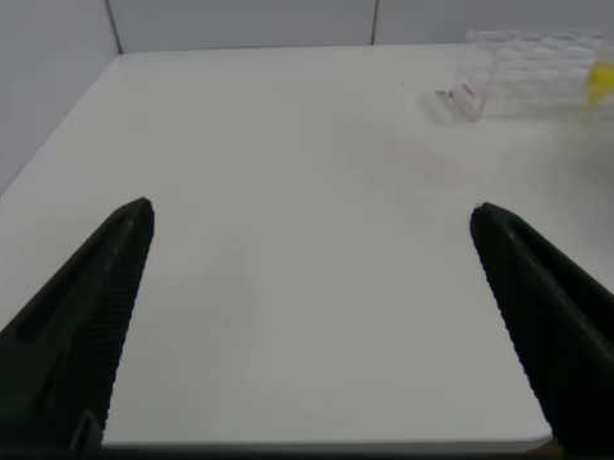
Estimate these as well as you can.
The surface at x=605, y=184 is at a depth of 15 inches.
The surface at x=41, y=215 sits 13 inches from the camera.
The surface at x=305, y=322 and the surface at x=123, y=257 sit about 7 inches from each other.
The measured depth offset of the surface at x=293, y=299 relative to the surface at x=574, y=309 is 8 inches.
